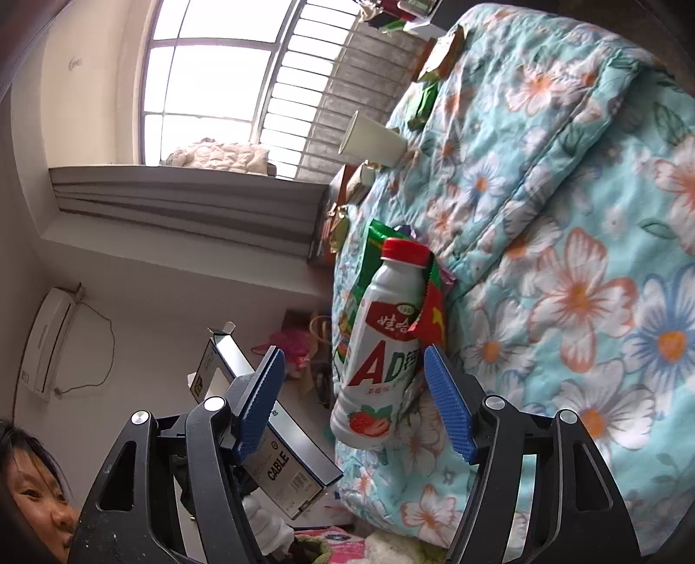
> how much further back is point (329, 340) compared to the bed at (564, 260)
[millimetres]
1225
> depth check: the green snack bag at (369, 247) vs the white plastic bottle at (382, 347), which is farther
green snack bag
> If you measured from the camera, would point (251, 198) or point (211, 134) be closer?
point (251, 198)
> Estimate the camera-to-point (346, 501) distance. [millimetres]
299
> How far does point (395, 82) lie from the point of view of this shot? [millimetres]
1672
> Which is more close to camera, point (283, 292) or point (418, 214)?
point (418, 214)
